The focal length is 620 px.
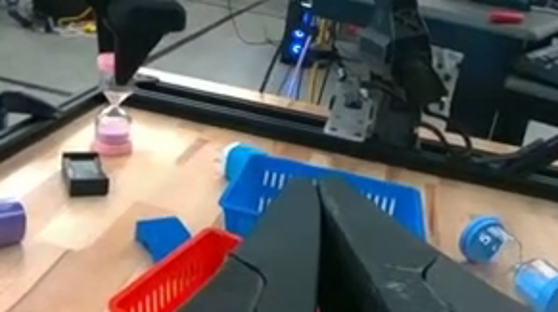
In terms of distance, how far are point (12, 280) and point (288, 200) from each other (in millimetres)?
388

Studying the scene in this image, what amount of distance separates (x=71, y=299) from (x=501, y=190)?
50.1 cm

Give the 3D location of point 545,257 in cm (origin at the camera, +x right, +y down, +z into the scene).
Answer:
(24.7, 9.3, 59.5)

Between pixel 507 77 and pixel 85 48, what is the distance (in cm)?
346.9

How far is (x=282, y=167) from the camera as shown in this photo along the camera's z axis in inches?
20.56

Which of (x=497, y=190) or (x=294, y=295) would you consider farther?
(x=497, y=190)

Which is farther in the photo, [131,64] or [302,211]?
[131,64]

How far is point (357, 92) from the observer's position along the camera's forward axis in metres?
0.783

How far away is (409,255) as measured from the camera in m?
0.076

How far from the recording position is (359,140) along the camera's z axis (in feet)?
2.476

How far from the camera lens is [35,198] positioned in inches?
21.04

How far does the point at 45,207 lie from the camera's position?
1.708 feet

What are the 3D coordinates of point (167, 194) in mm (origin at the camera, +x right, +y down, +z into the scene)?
(-104, 35, 585)

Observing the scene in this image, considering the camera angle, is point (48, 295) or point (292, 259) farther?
point (48, 295)

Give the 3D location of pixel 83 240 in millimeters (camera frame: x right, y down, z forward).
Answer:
(-153, 65, 489)

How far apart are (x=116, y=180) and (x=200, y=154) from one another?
12.1 centimetres

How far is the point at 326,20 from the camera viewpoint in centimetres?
115.5

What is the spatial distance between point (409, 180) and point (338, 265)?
63.6cm

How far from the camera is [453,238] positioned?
0.600m

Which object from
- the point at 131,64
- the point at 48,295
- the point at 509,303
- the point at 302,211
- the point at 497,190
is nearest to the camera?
the point at 509,303

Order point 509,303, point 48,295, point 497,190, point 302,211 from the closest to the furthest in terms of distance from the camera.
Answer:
point 509,303 → point 302,211 → point 48,295 → point 497,190

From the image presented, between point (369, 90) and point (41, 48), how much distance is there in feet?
11.591

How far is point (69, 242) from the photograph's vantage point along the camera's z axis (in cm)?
48.3
